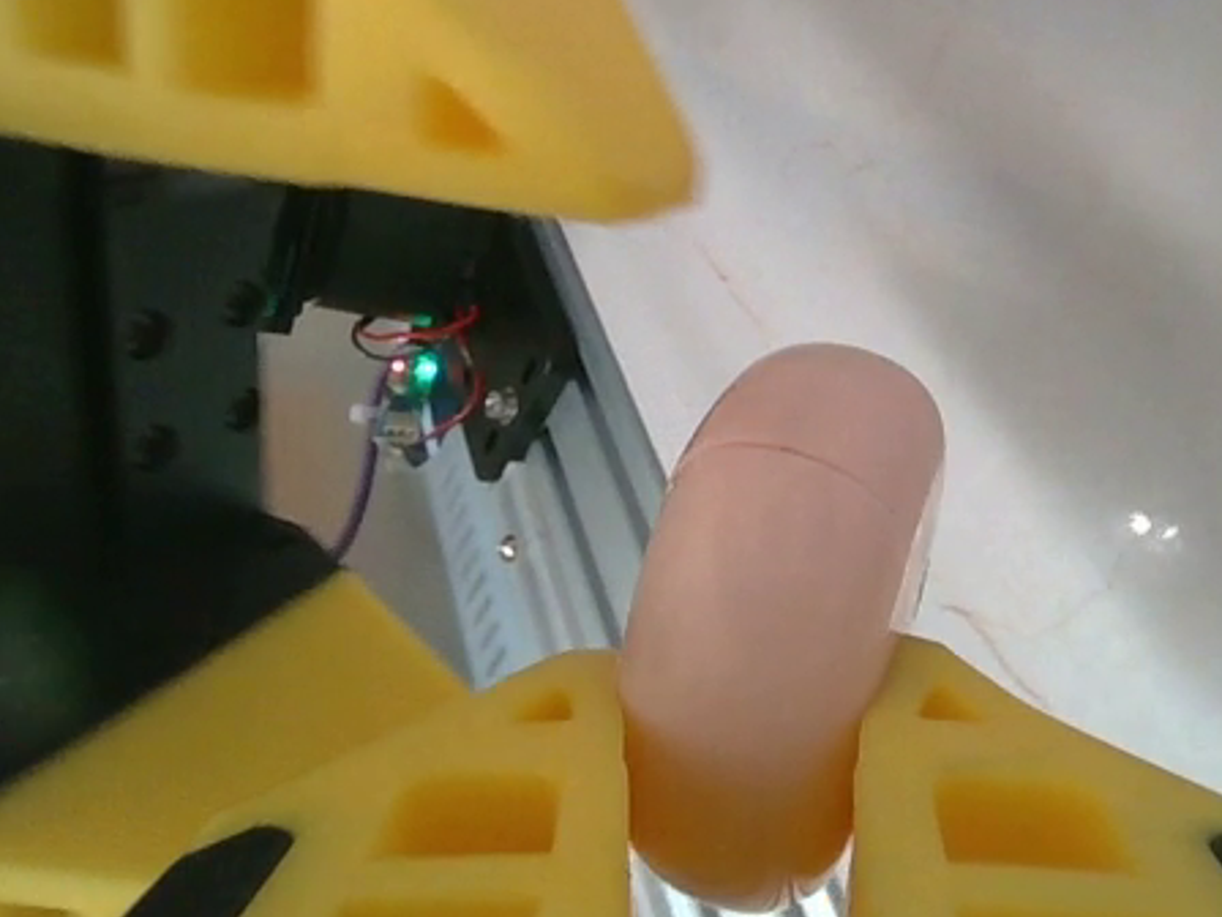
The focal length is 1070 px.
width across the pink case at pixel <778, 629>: 2cm.
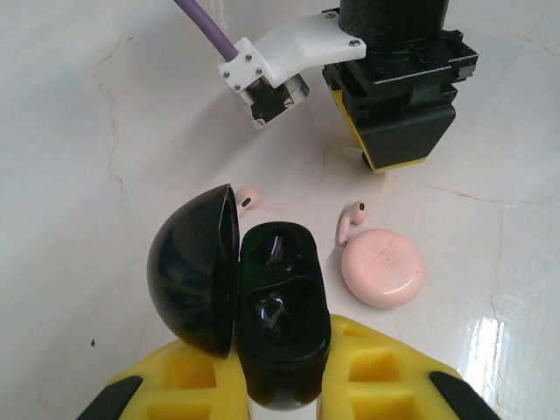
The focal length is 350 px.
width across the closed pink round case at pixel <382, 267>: 5cm.
